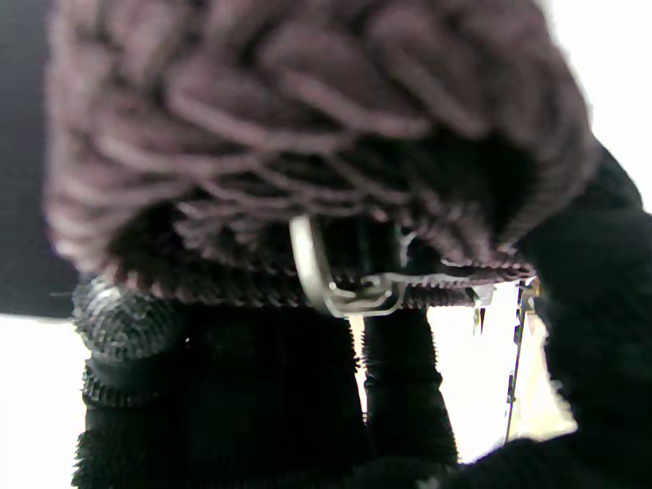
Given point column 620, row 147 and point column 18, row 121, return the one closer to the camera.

Point column 18, row 121

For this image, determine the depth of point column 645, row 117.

8.2in

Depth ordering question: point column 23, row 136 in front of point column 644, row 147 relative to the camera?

Yes

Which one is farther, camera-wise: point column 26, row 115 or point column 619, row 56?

Point column 619, row 56

